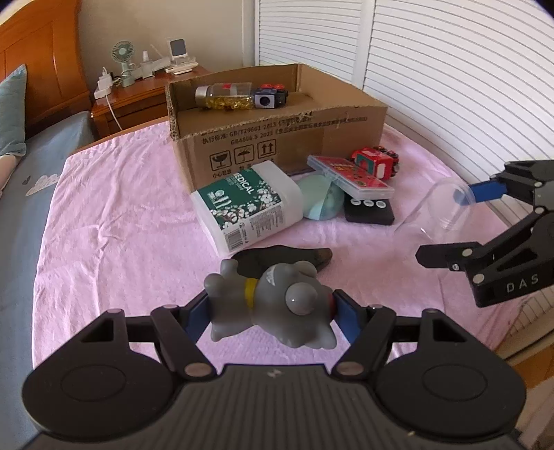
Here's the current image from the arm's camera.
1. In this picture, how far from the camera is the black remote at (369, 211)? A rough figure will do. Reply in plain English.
I'd say 0.24m.
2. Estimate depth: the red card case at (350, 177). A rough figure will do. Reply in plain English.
Its depth is about 0.24m.
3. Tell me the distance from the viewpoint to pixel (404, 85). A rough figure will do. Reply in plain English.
The depth is 0.49m.
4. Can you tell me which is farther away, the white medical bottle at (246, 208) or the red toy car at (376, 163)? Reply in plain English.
The red toy car is the more distant one.
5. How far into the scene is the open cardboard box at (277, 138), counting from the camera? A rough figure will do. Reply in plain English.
0.24m from the camera.
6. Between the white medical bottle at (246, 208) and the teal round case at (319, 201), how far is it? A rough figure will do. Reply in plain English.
I'd say 0.07m.
